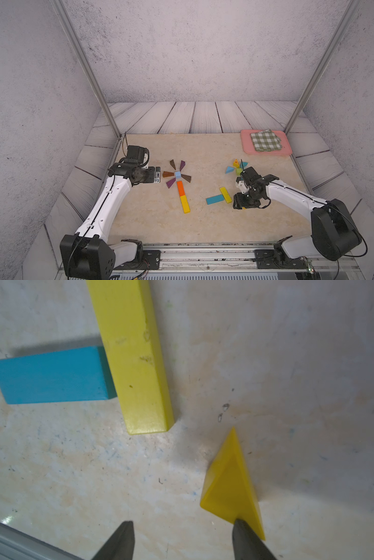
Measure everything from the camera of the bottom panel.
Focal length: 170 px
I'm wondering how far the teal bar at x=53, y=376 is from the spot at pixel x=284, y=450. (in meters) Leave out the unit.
0.148

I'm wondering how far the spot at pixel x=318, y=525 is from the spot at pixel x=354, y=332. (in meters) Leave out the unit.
0.105

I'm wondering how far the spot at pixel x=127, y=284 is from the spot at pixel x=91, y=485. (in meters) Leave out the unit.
0.145

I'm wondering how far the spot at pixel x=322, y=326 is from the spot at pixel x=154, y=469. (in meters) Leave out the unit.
0.123

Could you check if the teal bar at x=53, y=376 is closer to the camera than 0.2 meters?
yes

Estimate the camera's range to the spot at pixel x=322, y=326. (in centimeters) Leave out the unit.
8.0

